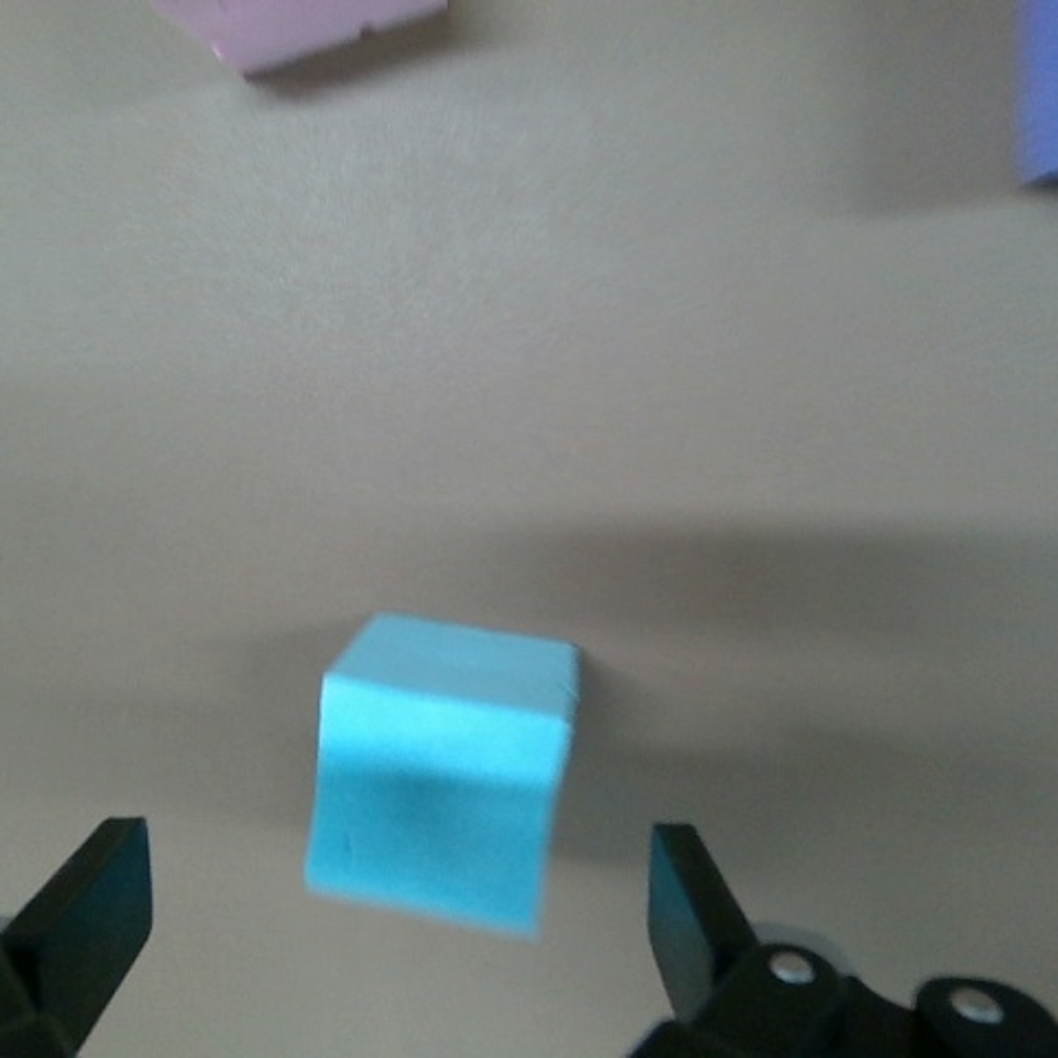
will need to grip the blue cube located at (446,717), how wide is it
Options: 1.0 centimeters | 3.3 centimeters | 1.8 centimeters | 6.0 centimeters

6.0 centimeters

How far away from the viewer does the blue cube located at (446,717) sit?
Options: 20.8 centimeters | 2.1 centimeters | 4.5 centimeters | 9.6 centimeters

20.8 centimeters

